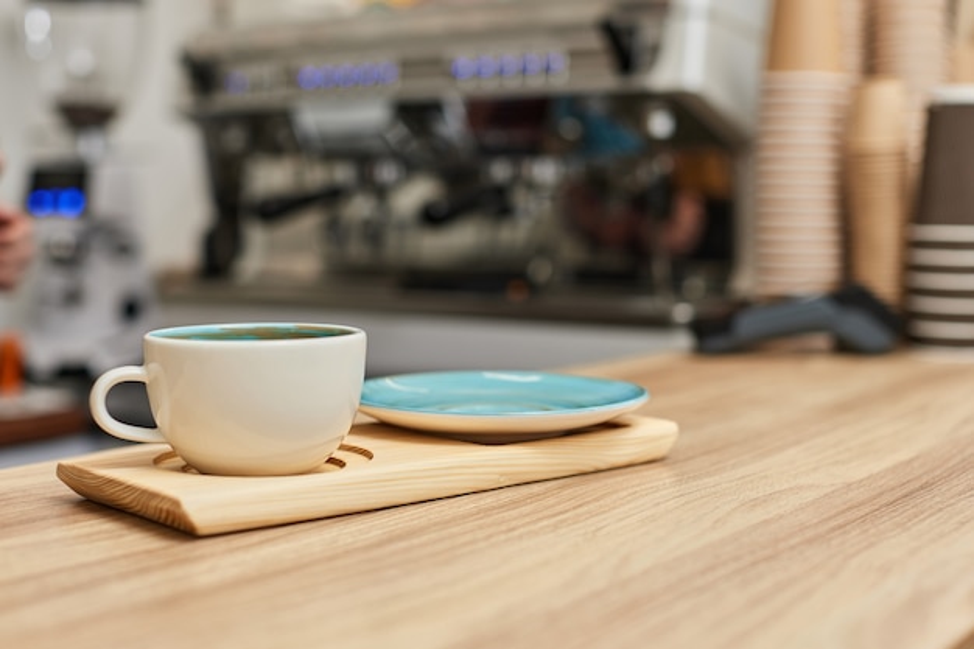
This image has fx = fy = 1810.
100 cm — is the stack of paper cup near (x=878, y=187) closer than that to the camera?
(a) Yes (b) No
b
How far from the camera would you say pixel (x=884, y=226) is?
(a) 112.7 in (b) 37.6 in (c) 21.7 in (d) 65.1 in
d
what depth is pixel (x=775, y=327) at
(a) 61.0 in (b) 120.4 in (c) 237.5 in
a
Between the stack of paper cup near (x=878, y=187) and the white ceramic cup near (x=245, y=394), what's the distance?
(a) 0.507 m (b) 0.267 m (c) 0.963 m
c
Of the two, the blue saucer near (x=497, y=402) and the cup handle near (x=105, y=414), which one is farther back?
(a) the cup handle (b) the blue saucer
b
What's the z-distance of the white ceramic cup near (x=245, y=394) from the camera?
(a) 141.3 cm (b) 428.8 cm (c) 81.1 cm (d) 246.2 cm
c
